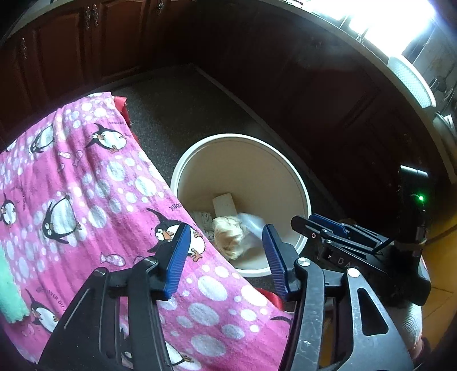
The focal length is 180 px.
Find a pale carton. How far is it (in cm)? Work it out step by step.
Pixel: (224, 202)
Edge pixels: (214, 209), (233, 203)
Apparent size = √((233 − 214)² + (209 − 203)²) = 20 px
True size ≈ 5.9 cm
Depth = focal length × true size ÷ apparent size = 180 × 5.9 ÷ 20 = 53.1 cm
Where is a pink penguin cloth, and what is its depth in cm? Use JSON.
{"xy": [86, 185], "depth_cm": 13.8}
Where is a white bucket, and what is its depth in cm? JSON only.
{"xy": [182, 159], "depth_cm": 28.1}
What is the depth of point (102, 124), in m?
0.173
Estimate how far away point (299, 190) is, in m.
0.360
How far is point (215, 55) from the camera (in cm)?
99.5
